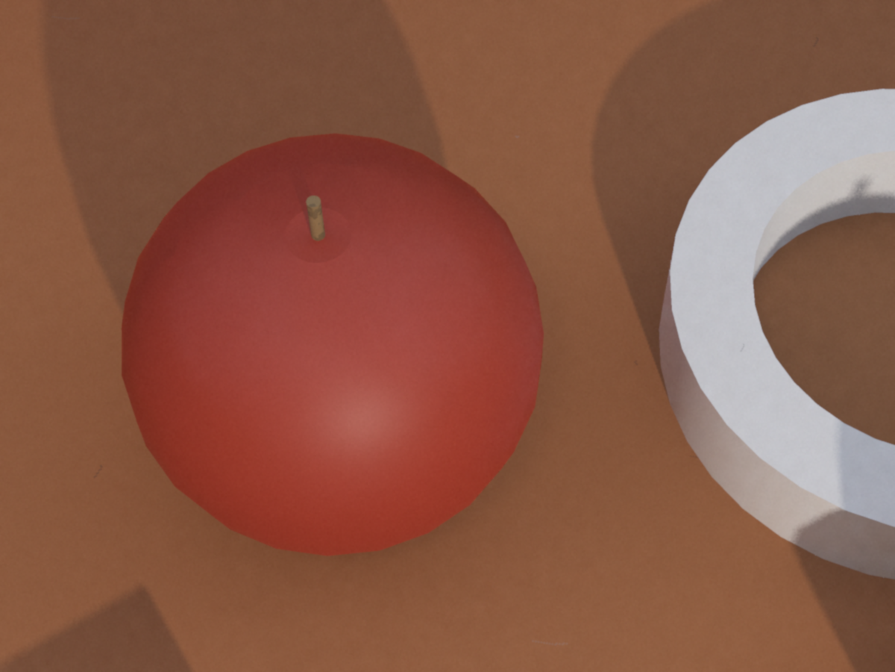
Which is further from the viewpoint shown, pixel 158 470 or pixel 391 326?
pixel 158 470

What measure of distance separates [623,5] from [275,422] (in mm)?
182

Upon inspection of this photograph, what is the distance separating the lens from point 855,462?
32.4cm

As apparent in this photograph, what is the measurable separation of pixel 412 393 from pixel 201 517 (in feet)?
0.263

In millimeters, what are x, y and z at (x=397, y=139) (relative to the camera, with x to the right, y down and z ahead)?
(-12, -48, 397)

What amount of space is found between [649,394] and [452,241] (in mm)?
83

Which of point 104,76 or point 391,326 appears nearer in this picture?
point 391,326

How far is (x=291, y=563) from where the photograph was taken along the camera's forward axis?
340 mm

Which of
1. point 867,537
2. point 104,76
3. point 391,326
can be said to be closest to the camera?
point 391,326

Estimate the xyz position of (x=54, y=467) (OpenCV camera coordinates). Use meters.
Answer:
(-0.085, 0.028, 0.352)

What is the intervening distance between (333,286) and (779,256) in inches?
5.28

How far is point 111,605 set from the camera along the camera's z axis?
0.336 m

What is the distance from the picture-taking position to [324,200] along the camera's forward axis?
11.60 inches

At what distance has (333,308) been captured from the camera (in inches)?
11.20

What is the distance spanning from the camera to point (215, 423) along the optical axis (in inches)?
11.37

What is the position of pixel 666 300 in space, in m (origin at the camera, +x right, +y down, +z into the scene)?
(0.048, -0.008, 0.354)

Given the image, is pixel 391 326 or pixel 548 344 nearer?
pixel 391 326

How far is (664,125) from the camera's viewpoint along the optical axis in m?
0.398

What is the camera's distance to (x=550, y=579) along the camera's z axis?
338mm

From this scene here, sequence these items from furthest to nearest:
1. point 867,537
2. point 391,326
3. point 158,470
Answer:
point 158,470
point 867,537
point 391,326

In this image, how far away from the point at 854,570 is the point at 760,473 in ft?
0.102

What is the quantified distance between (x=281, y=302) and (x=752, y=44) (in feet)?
0.582

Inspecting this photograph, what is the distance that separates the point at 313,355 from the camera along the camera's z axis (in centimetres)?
28.3
